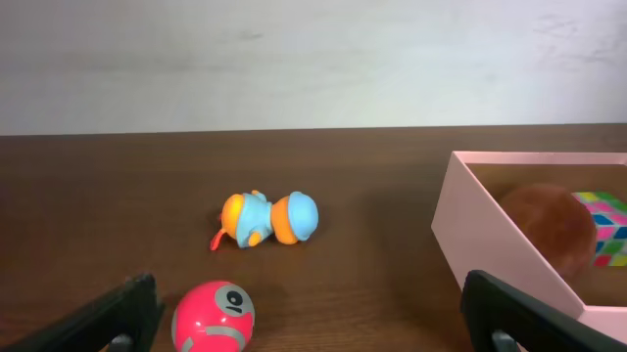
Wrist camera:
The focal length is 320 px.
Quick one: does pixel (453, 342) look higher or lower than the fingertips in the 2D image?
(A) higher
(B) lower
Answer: B
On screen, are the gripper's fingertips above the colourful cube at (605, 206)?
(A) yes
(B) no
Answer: B
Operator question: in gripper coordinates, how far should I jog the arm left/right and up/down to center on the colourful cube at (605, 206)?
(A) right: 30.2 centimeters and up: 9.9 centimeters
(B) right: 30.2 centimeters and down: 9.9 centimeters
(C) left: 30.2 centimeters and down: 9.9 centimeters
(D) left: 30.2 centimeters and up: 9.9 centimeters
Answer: B
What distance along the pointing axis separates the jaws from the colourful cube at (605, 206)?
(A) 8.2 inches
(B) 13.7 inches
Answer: A
